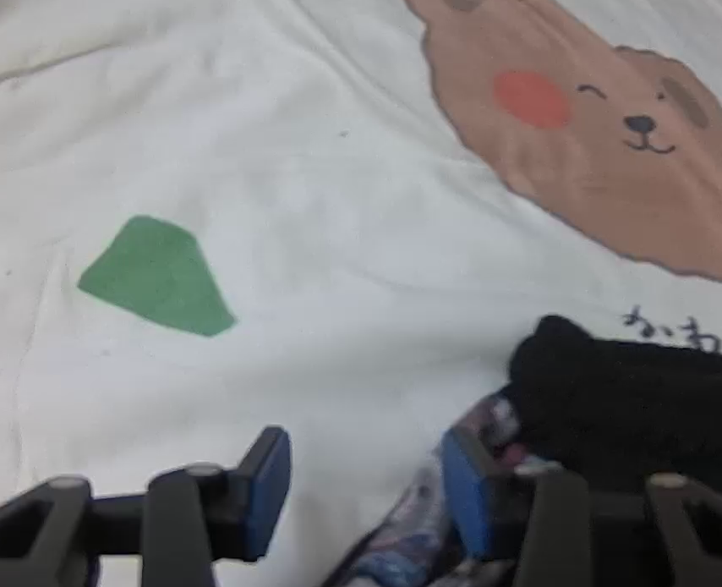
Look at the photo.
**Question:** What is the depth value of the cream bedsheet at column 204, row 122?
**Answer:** 23.4cm

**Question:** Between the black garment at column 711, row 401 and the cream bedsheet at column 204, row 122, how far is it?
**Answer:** 21.9cm

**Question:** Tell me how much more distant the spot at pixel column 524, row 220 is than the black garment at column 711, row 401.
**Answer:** 4.2cm

